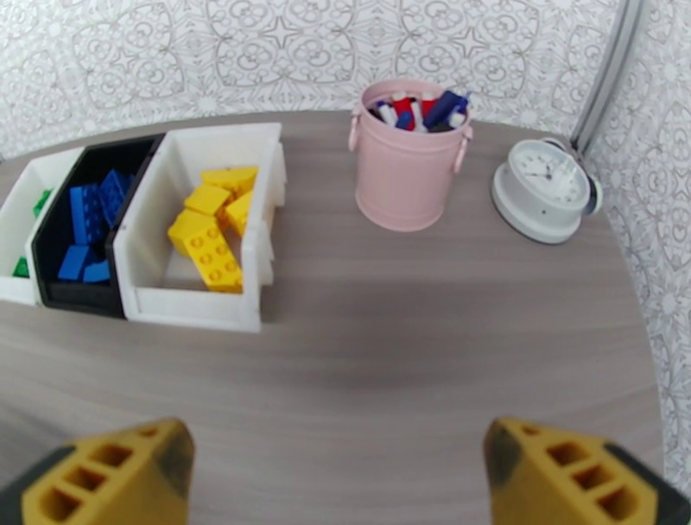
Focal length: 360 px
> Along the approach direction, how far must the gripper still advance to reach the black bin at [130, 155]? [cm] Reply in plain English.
The approach-axis offset between the TCP and the black bin at [130, 155] is 28.2 cm.
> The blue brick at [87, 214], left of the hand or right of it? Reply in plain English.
Aligning the TCP with the blue brick at [87, 214] requires a shift to the left.
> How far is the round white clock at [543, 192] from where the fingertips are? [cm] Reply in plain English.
The distance from the fingertips to the round white clock at [543, 192] is 32.2 cm.
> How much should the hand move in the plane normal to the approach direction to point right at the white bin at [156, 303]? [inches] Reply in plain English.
Aligning the claw with the white bin at [156, 303] in the gripper's frame takes 5.8 in to the left and 2.3 in down.
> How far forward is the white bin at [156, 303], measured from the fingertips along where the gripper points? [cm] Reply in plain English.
Along the tool axis, the white bin at [156, 303] sits beyond the tool tip by 15.5 cm.
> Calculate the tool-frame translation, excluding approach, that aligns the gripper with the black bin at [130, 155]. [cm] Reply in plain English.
To line the gripper up with the black bin at [130, 155] in its own frame, it should move 22.7 cm to the left and 4.1 cm up.
